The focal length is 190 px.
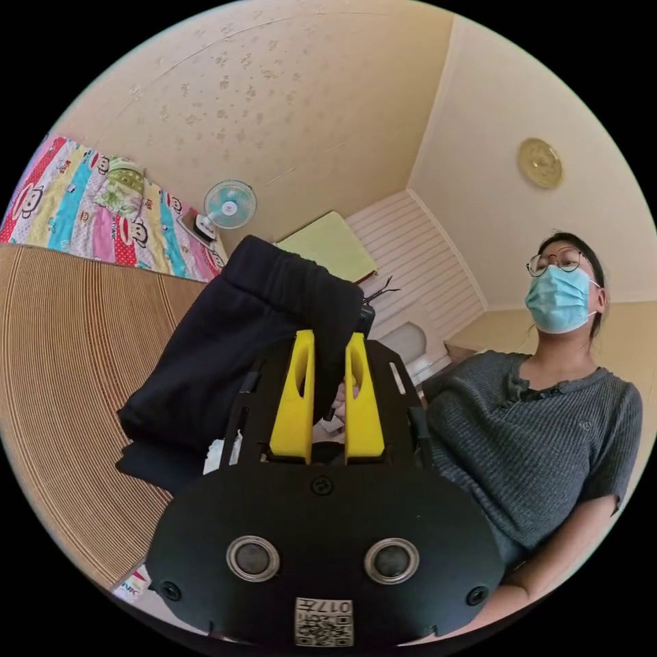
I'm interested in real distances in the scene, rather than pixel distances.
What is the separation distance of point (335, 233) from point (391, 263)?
0.874m

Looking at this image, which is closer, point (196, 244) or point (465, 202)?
point (196, 244)

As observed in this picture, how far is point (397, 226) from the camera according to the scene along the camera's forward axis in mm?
2456

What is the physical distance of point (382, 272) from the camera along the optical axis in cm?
248.5

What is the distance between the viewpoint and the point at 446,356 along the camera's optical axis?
2.469m

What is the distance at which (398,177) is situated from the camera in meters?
2.052

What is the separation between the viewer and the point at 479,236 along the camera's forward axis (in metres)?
1.794

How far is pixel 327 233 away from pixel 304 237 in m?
0.285

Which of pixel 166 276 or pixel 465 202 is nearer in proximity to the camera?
pixel 166 276

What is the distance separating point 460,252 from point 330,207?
1.956 m

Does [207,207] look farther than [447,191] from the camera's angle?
No

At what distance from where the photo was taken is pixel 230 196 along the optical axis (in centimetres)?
97.7

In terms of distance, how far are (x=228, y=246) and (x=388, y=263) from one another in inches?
79.14

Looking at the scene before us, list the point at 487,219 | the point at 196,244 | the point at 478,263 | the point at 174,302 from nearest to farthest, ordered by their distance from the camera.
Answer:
1. the point at 174,302
2. the point at 196,244
3. the point at 487,219
4. the point at 478,263

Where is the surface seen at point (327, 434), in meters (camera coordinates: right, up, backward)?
(-0.052, -1.534, -2.712)

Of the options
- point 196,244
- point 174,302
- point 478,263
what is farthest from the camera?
point 478,263

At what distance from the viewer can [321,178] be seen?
61.27 inches

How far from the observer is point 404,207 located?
2.436 meters

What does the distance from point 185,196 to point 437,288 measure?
9.856ft

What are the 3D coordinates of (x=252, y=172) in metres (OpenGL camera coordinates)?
(-0.615, 1.258, -1.117)

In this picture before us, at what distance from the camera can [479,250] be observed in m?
1.940

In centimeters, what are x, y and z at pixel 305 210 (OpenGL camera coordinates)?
(-29.0, 141.6, -194.0)

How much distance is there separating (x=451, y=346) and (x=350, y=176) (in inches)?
95.23
